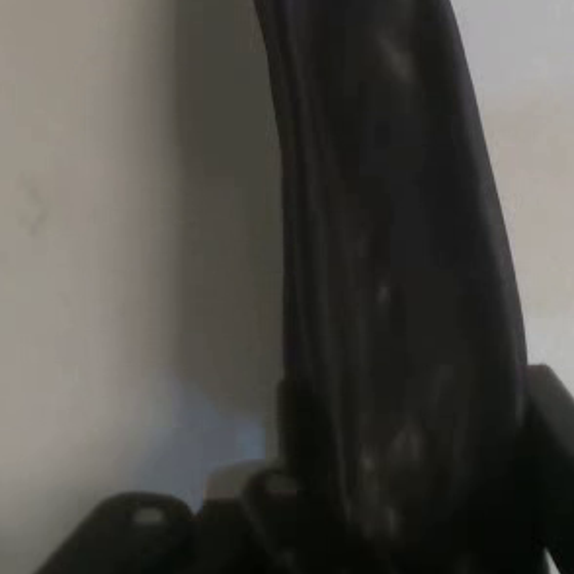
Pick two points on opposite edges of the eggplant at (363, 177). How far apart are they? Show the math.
Physical span: about 3.1 cm
Edges: (283, 185), (489, 165)
Span in pixels = sqrt((489 - 283)^2 + (185 - 165)^2) = 207 px
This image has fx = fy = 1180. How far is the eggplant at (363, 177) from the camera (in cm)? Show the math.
Distance = focal length * physical span / span in pixels = 1180 * 3.1 / 207 = 17.7 cm
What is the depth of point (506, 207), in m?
0.248
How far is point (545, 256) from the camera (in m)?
0.248
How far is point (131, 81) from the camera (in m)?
0.242
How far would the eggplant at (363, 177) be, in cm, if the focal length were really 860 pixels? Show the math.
Distance = focal length * physical span / span in pixels = 860 * 3.1 / 207 = 12.9 cm
